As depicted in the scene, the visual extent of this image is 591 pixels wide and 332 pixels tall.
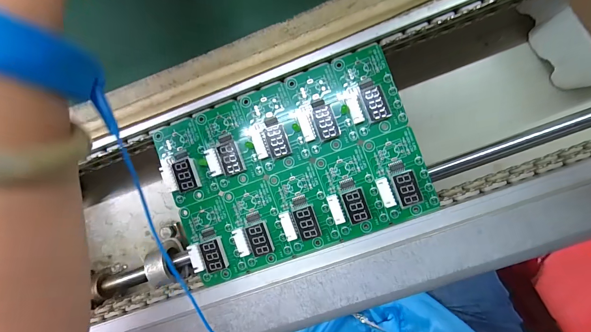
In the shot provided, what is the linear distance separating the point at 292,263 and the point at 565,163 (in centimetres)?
20.2

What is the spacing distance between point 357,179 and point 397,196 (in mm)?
30

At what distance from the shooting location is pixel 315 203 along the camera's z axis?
20.3cm

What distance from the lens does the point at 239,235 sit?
20.3 cm

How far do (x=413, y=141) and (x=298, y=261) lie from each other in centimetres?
11.8

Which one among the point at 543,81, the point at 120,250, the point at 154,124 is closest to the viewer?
the point at 154,124

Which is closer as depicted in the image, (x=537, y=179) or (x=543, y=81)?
(x=537, y=179)

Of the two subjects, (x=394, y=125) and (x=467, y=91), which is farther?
(x=467, y=91)

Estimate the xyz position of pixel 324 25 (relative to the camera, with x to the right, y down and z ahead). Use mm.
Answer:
(20, -95, 188)

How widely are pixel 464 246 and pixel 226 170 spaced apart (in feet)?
0.557

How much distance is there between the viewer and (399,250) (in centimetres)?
18.7

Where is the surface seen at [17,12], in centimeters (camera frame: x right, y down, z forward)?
(-8.8, -4.8, 8.8)

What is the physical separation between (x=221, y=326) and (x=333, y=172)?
136 millimetres

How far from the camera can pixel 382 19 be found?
0.190 meters

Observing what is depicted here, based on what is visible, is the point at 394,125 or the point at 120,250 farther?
the point at 120,250

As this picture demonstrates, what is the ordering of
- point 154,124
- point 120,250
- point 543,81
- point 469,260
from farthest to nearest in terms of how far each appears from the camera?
point 120,250, point 543,81, point 154,124, point 469,260

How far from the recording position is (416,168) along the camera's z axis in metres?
0.196

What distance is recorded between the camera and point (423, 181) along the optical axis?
196mm

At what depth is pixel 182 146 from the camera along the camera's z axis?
0.213 metres

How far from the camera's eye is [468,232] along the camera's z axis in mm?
183

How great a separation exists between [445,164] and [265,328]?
0.211m

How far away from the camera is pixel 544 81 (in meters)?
0.289

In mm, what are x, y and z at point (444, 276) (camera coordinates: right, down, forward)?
(99, 73, 183)
